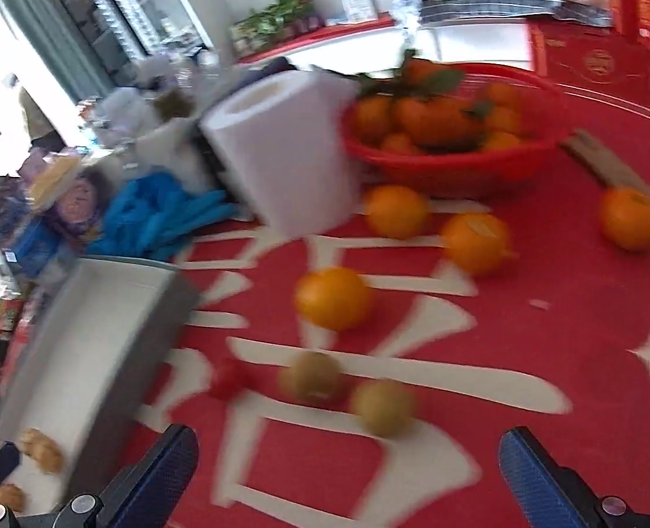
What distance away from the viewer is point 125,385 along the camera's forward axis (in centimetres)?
20.1

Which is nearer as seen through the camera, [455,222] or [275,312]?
[455,222]

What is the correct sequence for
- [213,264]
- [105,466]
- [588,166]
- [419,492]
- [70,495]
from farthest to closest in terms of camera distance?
[213,264] > [588,166] > [105,466] > [70,495] > [419,492]

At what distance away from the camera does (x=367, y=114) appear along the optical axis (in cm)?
23.9

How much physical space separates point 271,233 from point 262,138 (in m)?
0.089

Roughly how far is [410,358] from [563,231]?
123 millimetres

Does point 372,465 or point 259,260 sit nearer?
point 372,465

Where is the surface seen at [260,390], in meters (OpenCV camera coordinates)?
(-0.036, 0.068, 0.187)

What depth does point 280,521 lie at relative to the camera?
0.440ft

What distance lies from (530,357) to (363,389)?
8.0cm

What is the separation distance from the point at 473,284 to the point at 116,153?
1.078 ft

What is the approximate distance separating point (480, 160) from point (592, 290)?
0.296ft

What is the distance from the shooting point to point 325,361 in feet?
0.529

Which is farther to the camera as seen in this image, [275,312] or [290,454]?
[275,312]

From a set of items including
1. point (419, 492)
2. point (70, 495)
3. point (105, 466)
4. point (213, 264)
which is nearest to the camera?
point (419, 492)

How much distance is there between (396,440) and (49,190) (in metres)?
0.391

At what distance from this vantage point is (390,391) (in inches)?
5.42

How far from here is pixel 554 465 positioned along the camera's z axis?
6.9 cm

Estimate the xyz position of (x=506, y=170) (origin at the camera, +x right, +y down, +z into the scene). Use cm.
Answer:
(10.3, -5.8, 18.7)

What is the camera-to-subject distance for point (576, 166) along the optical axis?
0.704 feet

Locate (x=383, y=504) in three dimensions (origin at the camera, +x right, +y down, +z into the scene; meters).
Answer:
(0.024, 0.100, 0.126)

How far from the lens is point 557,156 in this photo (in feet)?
0.747

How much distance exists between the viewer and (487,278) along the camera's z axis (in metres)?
0.182
